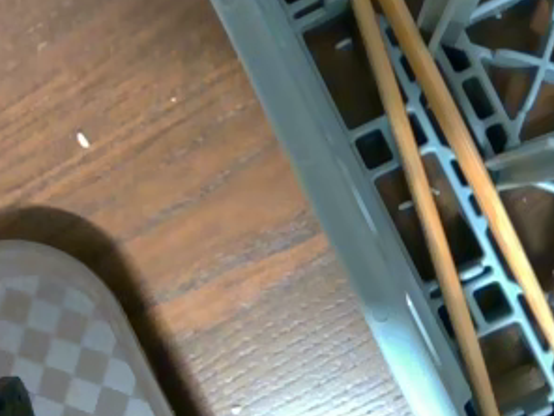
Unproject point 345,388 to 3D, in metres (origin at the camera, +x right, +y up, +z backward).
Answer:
(0.027, -0.071, -0.237)

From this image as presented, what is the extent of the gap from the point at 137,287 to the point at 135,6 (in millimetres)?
113

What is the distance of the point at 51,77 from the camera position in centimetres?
25.4

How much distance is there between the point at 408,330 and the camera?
0.134 metres

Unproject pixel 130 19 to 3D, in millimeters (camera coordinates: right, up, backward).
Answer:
(-59, 76, -249)

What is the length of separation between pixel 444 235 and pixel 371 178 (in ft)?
0.104

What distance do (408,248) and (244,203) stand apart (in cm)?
6.7

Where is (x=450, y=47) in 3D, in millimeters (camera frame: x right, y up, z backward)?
(62, 57, -213)

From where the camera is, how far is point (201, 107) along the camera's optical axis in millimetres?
244

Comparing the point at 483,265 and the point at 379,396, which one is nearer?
the point at 483,265

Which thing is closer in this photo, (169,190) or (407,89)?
(407,89)

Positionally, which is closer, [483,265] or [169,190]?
[483,265]

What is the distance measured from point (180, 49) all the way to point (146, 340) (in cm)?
11.7

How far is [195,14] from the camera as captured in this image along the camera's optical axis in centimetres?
24.4

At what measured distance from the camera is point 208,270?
0.245m

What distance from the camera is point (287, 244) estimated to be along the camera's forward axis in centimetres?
24.0

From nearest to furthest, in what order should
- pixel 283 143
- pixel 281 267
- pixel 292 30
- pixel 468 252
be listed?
pixel 283 143 < pixel 292 30 < pixel 468 252 < pixel 281 267

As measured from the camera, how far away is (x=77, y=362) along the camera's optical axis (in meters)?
0.250

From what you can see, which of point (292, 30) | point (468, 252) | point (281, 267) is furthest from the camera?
point (281, 267)

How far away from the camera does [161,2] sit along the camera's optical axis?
246 millimetres

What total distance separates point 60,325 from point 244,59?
0.158 metres

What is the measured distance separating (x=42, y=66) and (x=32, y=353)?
0.117 m

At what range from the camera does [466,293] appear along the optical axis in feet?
0.682
